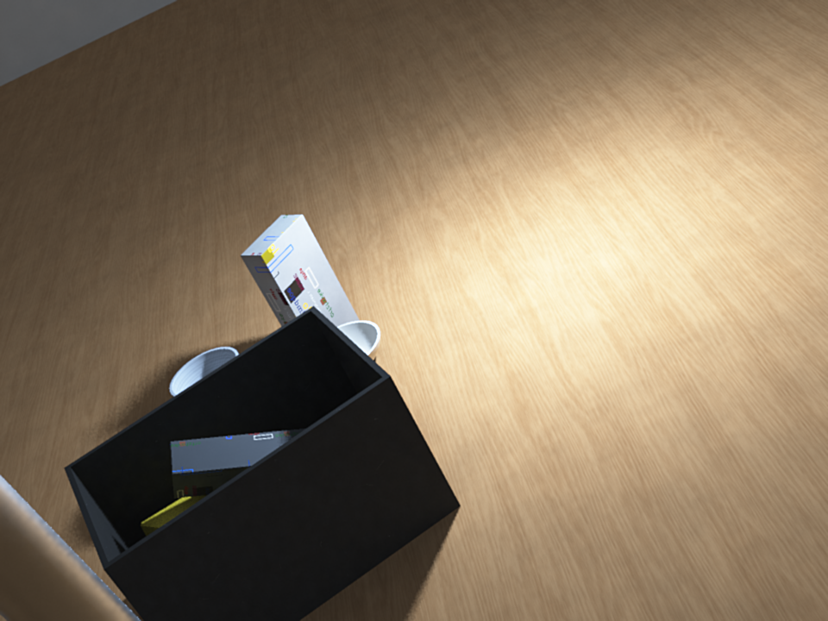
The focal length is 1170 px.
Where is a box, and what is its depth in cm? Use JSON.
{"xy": [296, 272], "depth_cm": 143.4}
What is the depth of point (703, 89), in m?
1.651
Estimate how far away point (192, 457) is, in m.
1.143
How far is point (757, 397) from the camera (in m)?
1.099
